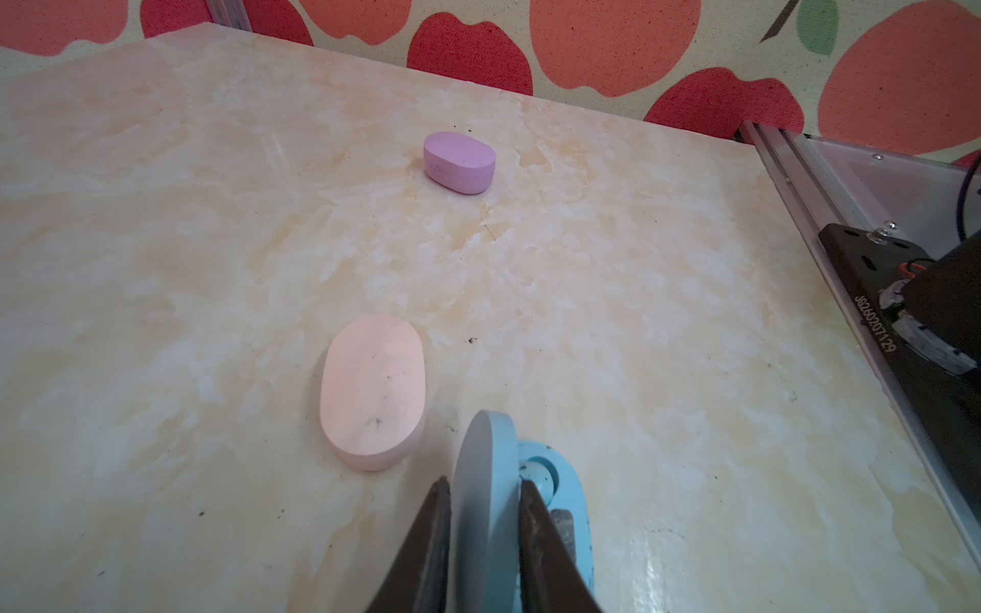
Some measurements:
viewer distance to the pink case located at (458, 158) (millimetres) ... 256
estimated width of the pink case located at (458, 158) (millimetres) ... 56
